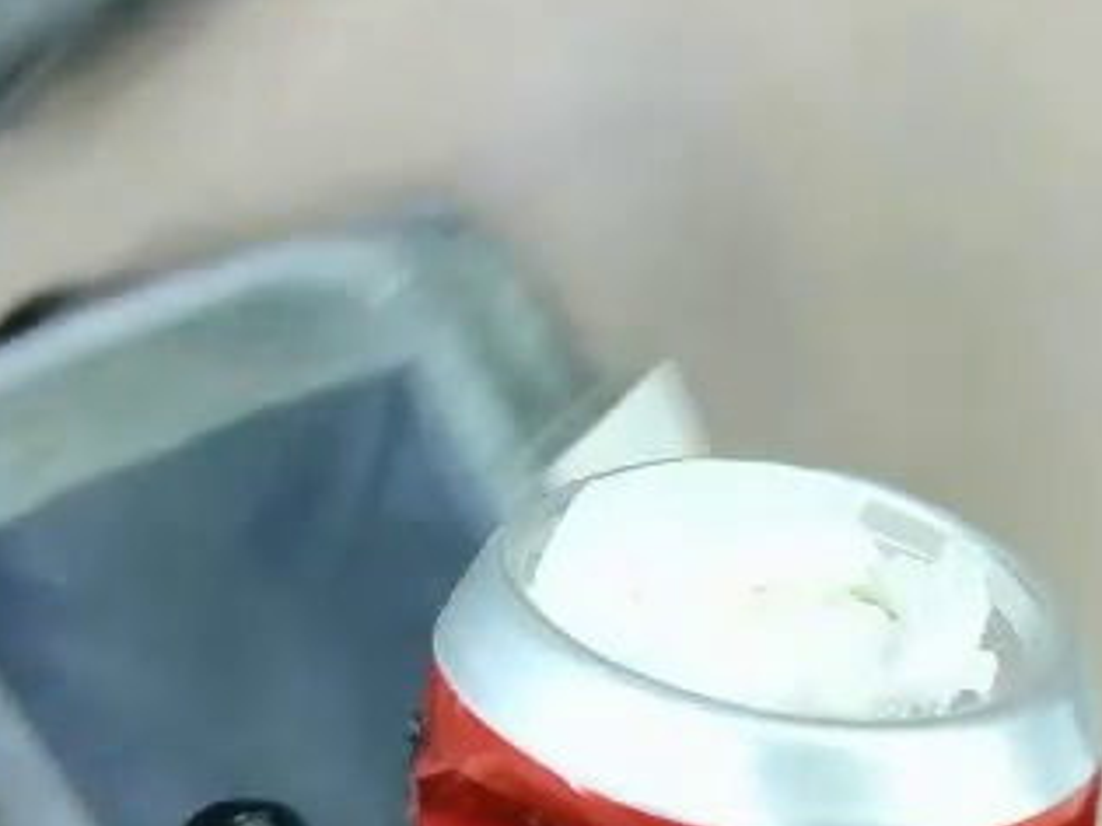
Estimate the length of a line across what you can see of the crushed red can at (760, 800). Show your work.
Physical size: about 5.8 cm
Edges: (413, 790), (1092, 810)
Size in the image = sqrt((1092 - 413)^2 + (810 - 790)^2) = 679 px
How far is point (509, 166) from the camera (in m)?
0.307
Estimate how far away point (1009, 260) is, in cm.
32.1
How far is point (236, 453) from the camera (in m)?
0.314
